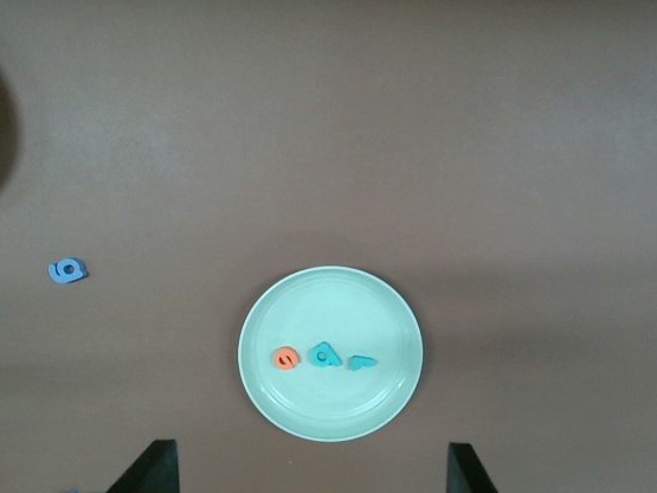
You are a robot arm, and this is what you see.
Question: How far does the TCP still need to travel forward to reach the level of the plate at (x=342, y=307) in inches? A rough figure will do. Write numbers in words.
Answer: thirteen inches

